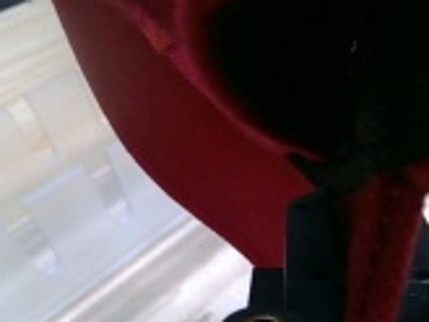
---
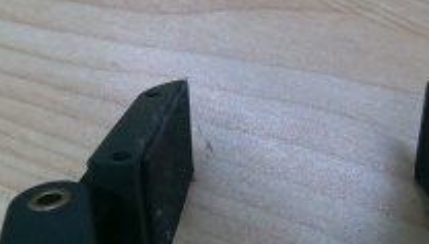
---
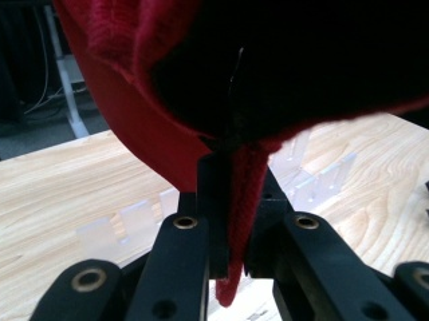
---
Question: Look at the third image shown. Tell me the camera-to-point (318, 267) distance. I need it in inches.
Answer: That's 2.4 inches.

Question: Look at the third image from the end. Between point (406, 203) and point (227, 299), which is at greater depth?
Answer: Point (227, 299) is deeper.

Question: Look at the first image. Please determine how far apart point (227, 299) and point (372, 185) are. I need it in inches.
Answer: roughly 11.5 inches

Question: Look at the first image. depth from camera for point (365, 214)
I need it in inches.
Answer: Estimated at 2.9 inches.

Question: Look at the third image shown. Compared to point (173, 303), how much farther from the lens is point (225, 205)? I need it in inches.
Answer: 1.4 inches farther.

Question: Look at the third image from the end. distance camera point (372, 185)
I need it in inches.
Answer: Estimated at 2.8 inches.

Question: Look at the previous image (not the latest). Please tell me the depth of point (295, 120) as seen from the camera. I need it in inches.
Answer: About 4.6 inches.

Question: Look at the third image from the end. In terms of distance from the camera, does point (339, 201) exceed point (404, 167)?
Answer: Yes

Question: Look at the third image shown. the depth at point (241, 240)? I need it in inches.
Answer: I'd say 3.2 inches.

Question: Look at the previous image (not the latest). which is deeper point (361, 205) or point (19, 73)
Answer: Looks like point (19, 73).

